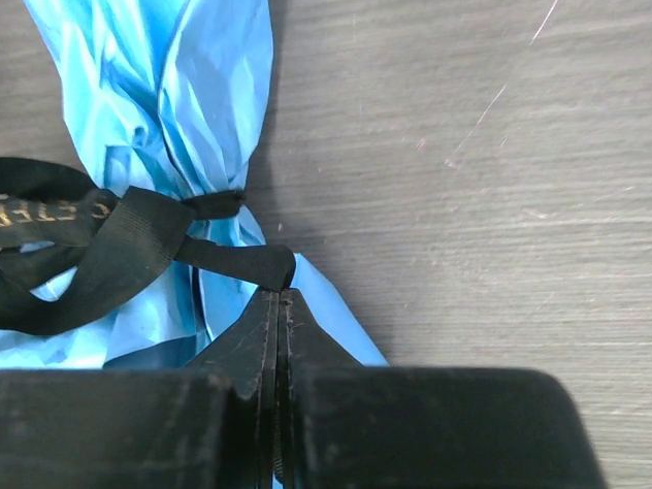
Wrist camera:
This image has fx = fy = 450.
### Next, the distance between the surface at 240,221 and the surface at 200,65. Give it in cm. Just the number.
6.9

### What distance separates the surface at 493,138 from the camera? Give it in cm. Just the number.
22.7

### Along the viewing direction, how far away is the surface at 300,53? Give it in cm. Just the number.
22.8

### I want the one farther from the camera, the surface at 403,238 or the surface at 200,65.
surface at 403,238

### Taking the surface at 238,372 as the reference, how far behind it is the surface at 282,336 in depth? Give it in cm. Just the number.
2.2

